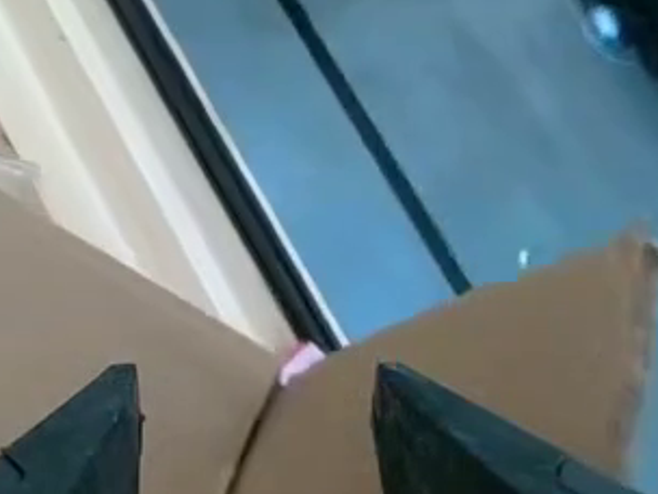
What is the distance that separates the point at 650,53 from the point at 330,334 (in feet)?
9.353

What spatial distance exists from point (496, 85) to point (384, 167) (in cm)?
62.1

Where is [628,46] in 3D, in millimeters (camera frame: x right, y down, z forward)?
(1121, -759, 2977)

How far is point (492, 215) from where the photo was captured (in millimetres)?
2169

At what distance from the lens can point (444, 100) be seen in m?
2.276

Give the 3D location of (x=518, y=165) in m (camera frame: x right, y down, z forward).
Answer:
(0.569, -0.246, 2.329)

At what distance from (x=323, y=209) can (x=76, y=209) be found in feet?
4.586

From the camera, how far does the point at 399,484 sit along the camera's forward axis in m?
0.100

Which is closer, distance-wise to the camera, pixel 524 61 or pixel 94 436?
pixel 94 436

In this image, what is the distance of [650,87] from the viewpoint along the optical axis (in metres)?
2.942

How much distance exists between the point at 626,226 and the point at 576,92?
1.691 feet

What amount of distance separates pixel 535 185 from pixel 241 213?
189.1cm

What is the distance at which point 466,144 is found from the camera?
7.359 ft

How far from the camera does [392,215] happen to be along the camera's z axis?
6.596ft

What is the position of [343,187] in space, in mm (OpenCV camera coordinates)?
(29, -159, 1952)

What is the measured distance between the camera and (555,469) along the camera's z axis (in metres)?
0.077

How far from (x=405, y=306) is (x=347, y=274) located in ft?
0.618

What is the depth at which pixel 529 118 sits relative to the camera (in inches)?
97.03

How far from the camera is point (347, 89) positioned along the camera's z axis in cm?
208.7
